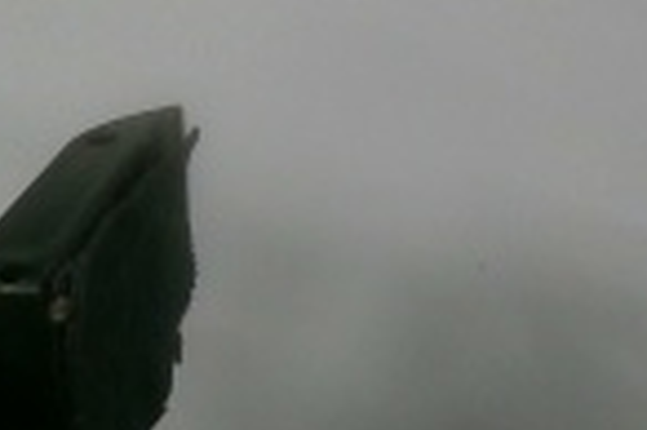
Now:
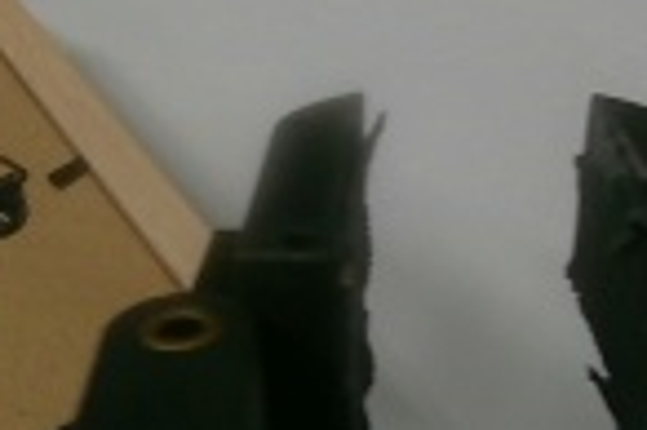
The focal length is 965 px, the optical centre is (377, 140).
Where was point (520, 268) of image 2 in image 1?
out of view
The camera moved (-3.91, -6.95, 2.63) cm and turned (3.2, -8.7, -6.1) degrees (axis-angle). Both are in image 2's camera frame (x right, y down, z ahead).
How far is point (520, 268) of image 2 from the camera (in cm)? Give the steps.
Same point in image 1: out of view, so can't triangulate
Depth by eye ≈ 18.8 cm
